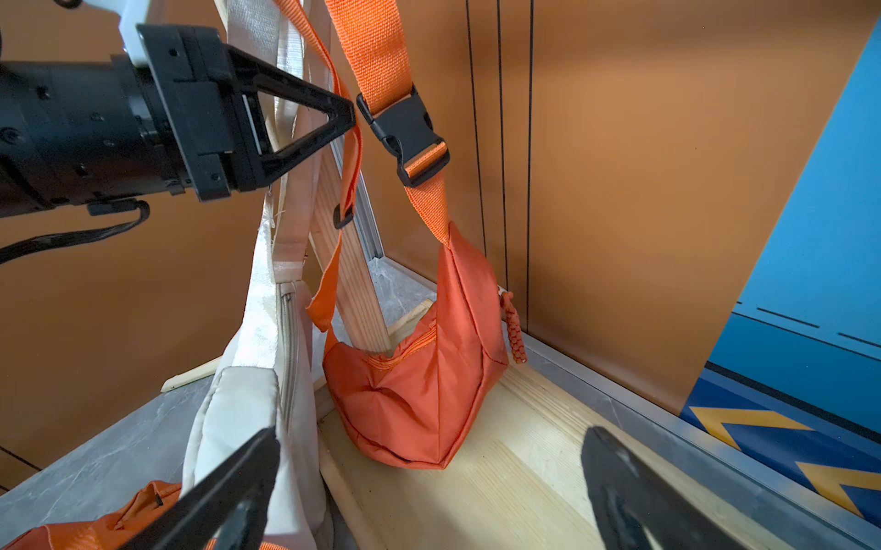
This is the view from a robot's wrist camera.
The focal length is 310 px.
right of the claw: the black slider buckle located at <402, 127>?
(A) No
(B) Yes
=> (A)
I need the approach-axis distance from the fingertips to the black slider buckle located at <402, 127>.
(A) 9 in
(B) 14 in
(C) 6 in
=> (C)
